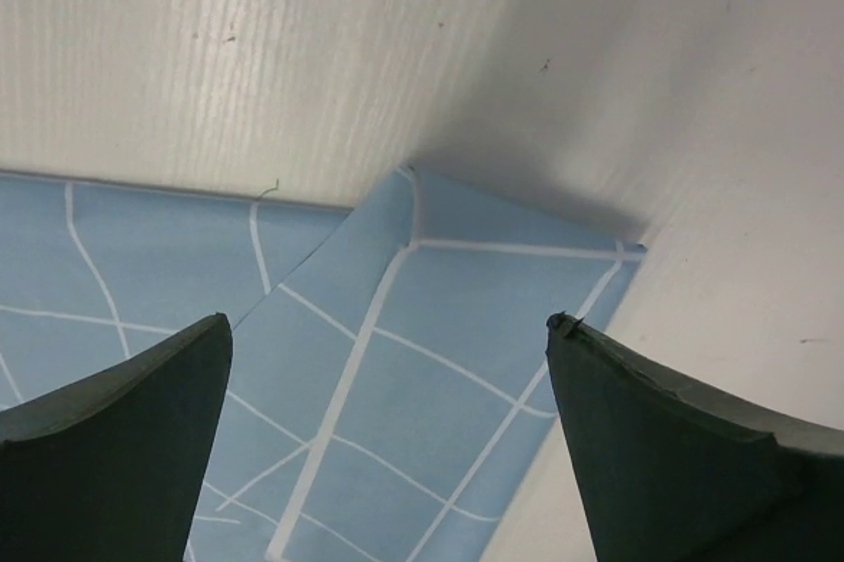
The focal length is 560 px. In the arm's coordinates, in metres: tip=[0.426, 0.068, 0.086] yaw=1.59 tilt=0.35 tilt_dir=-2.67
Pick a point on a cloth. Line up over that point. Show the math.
Cloth: pixel (388, 414)
Where the gripper would land: (418, 200)
Offset right in the picture ≈ -0.012 m
Offset up in the picture ≈ -0.122 m
Picture right, in the arm's axes = (cos(yaw), sin(yaw)) = (cos(1.59), sin(1.59)) = (-0.019, 1.000)
Picture up, in the arm's axes = (-sin(yaw), cos(yaw)) = (-1.000, -0.019)
Move = offset right · picture right + offset up · picture up = -0.012 · (-0.019, 1.000) + (-0.122) · (-1.000, -0.019) = (0.122, -0.010) m
Target = tip + move = (0.426, 0.068) + (0.122, -0.010) = (0.548, 0.058) m
Distance to move = √(0.122² + (-0.010)²) = 0.122 m
Lined up already (within 0.02 m)? 0.122 ≥ 0.02, so no
